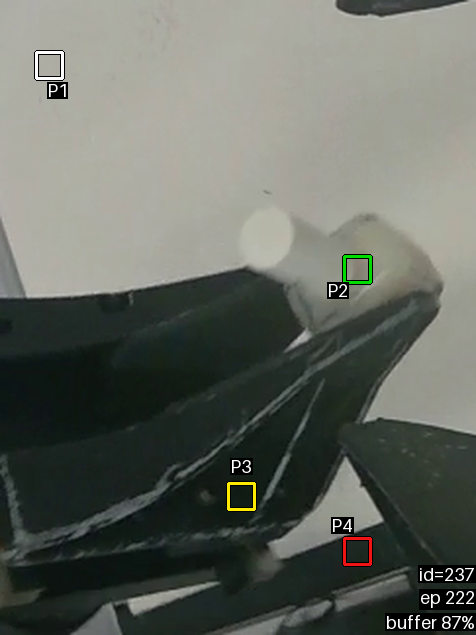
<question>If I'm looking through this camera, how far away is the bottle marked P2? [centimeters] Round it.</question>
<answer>20 cm</answer>
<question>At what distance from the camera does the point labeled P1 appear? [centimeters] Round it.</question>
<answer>76 cm</answer>
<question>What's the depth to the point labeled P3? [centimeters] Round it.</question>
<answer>22 cm</answer>
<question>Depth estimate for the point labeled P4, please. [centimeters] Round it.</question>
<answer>61 cm</answer>
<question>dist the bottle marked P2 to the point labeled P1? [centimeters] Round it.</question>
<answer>65 cm</answer>
